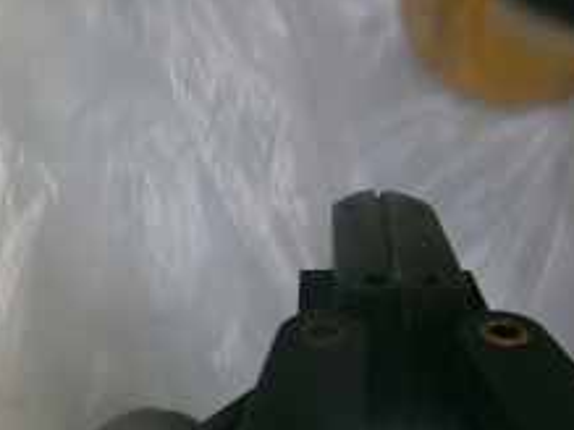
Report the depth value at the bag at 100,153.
Approximately 17.4 centimetres.
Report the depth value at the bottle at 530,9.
Approximately 10.5 centimetres.
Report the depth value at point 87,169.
Approximately 17.5 centimetres.
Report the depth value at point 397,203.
Approximately 10.7 centimetres.
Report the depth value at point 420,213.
Approximately 10.0 centimetres.
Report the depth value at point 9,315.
Approximately 17.0 centimetres.
